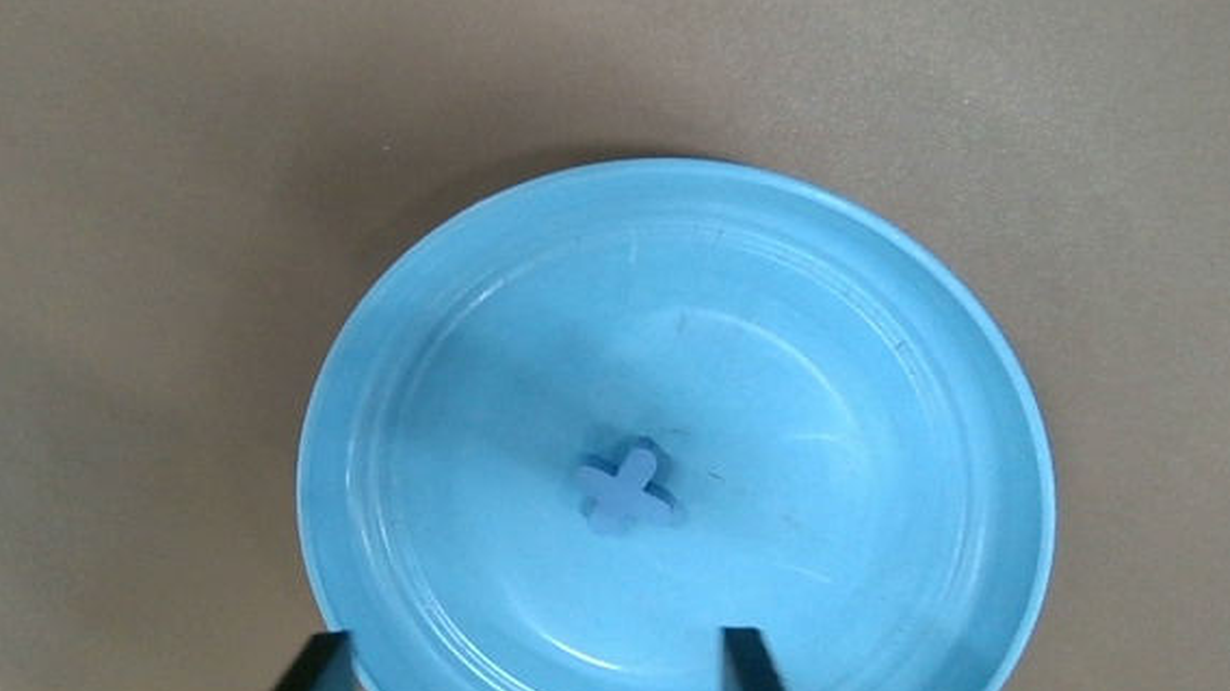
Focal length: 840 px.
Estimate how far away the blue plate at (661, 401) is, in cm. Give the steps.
Physical size ≈ 19.4 cm
Edge pixels: (319, 603), (1025, 380)
Size in the image = √((1025 - 319)² + (603 - 380)²) = 740 px
Depth = focal length × physical size / size in the image = 840 × 19.4 / 740 = 22.0 cm
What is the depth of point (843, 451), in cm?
22.6
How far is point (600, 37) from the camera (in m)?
0.208
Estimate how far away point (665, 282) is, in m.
0.217
